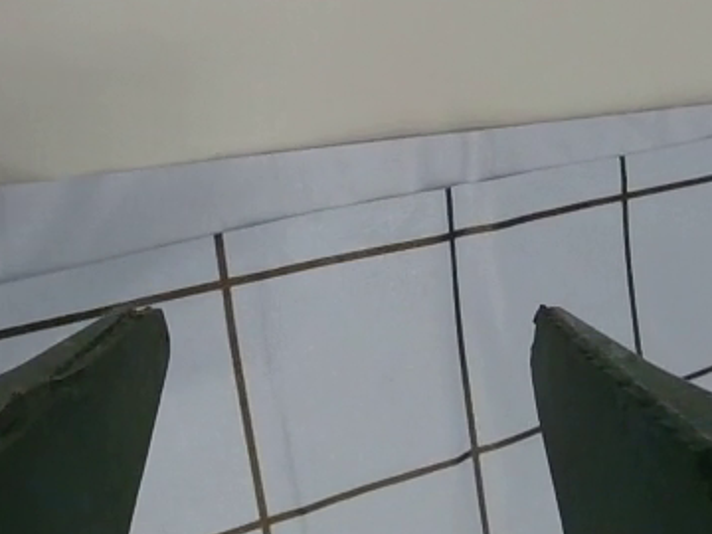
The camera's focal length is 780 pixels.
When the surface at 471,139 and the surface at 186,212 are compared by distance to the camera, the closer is the surface at 186,212.
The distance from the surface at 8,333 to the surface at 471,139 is 0.166 m.
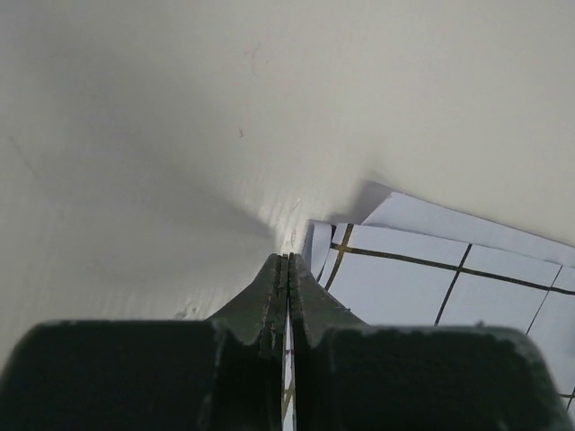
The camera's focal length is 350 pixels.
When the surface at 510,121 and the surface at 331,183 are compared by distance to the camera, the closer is the surface at 331,183.
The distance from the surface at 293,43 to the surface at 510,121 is 0.134 m.
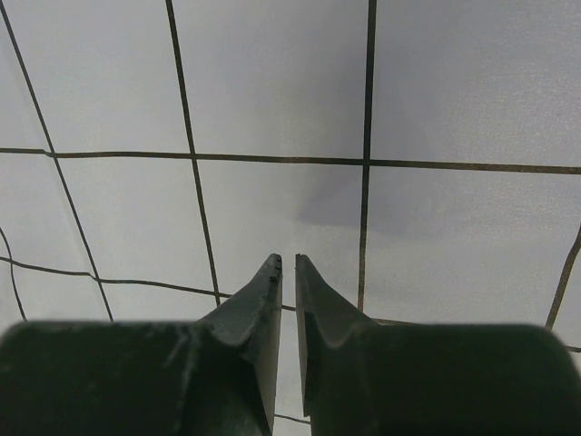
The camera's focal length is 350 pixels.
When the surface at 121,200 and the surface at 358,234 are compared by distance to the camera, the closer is the surface at 358,234.
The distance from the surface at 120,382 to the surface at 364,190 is 0.136 m.
